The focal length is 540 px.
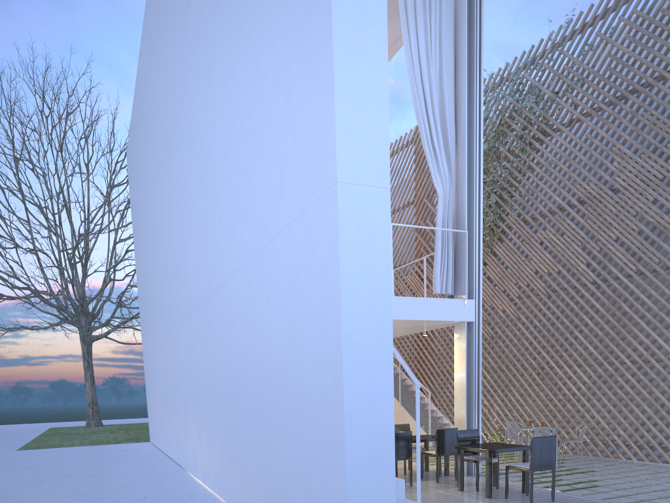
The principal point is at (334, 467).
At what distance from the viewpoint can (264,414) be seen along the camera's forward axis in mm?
2657

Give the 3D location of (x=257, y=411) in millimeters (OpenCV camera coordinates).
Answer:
(-398, -290, 2761)

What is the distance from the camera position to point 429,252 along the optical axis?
716cm

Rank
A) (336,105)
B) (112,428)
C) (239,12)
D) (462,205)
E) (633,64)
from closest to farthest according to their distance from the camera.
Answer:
(336,105) < (239,12) < (462,205) < (633,64) < (112,428)

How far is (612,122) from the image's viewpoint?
4892 millimetres

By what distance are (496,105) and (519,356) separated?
9.16 ft

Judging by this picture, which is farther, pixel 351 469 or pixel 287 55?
pixel 287 55

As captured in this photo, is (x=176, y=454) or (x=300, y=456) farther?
(x=176, y=454)

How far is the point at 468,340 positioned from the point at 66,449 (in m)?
6.29

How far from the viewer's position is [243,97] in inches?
98.5

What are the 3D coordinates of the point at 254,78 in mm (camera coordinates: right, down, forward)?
(-347, -1684, 2331)

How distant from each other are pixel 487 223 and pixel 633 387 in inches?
103

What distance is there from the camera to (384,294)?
1.80m

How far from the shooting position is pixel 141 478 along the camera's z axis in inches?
194

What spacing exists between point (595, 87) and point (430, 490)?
4173mm

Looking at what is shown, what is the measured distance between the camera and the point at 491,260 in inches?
244

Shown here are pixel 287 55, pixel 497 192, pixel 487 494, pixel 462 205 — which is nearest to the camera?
pixel 287 55

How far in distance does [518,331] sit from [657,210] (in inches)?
67.3

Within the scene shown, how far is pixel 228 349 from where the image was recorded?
3.22 m

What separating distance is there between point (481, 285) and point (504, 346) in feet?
6.92

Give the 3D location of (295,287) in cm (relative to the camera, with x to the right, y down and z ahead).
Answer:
(-15, -71, 211)

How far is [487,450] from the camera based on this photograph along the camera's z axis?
3448mm

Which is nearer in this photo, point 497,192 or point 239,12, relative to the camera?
point 239,12
